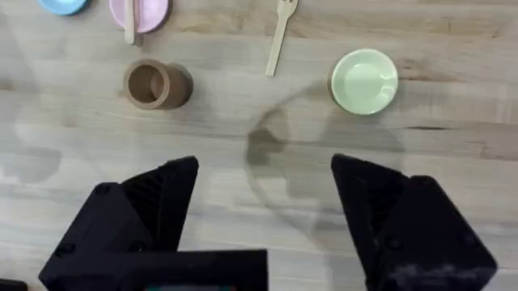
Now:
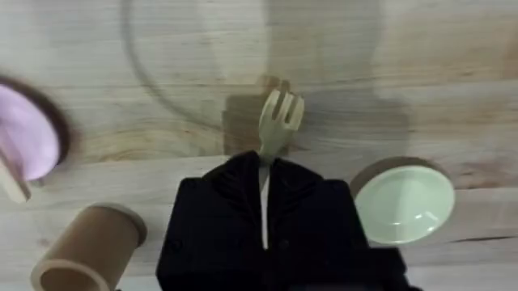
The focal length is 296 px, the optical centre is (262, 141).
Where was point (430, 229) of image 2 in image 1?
[384, 103]
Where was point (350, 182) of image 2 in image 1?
[331, 65]
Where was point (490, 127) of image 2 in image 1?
[416, 34]
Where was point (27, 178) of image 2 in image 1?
[138, 31]
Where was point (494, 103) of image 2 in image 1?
[416, 18]
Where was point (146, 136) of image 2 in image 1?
[214, 17]
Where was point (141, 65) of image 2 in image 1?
out of view
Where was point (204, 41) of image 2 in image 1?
out of view
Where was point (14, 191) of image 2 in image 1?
[129, 35]
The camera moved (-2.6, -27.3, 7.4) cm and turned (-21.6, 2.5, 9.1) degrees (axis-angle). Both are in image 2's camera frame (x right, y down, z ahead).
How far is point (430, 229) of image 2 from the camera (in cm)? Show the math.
In image 1: (384, 103)
Lens distortion: small
Corrected for the turn = (384, 103) rotated by (21.6, -2.5, -9.1) degrees = (367, -42)
Disparity in y = -42 - 229 = -271 px
Pixels from centre = -42 - 141 = -183 px
Depth = (focal length * move down - pixels from centre * move ahead) / disparity = (296 * (-27.3) - (-183) * 7.4) / (-271) = (-8080.8 - (-1354.2)) / (-271) = -6726.6 / (-271) = 24.8 cm
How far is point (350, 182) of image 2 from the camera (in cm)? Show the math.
In image 1: (331, 65)
Lens distortion: small
Corrected for the turn = (331, 65) rotated by (21.6, -2.5, -9.1) degrees = (305, -84)
Disparity in y = -84 - 182 = -266 px
Pixels from centre = -84 - 141 = -225 px
Depth = (focal length * move down - pixels from centre * move ahead) / disparity = (296 * (-27.3) - (-225) * 7.4) / (-266) = (-8080.8 - (-1665)) / (-266) = -6415.8 / (-266) = 24.1 cm
